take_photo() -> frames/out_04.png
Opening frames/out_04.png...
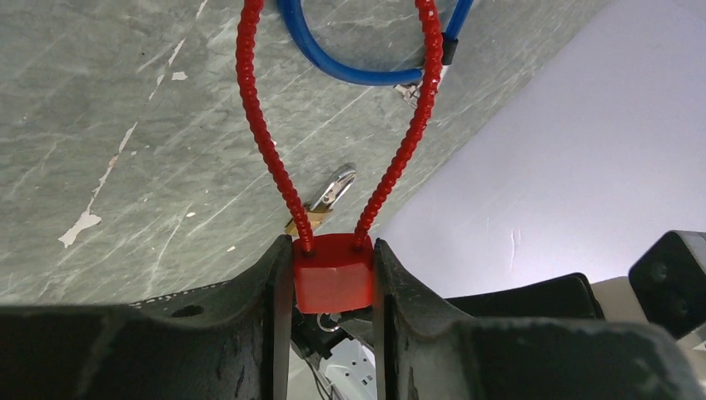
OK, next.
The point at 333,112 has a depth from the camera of 33.5 cm.
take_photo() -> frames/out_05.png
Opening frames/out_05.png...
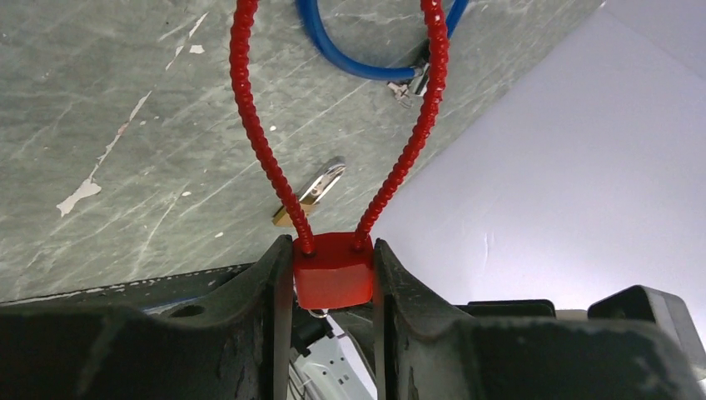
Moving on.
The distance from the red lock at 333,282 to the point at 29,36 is 17.3 cm.
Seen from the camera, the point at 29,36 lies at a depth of 15.9 cm.
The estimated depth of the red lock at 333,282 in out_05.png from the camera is 14.3 cm.
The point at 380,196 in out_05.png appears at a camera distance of 12.9 cm.
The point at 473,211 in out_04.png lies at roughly 75.4 cm from the camera.
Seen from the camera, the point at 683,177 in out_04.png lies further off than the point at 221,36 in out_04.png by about 39.1 cm.
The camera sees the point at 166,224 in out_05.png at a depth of 33.3 cm.
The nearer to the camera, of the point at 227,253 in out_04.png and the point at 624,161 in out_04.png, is the point at 227,253 in out_04.png.
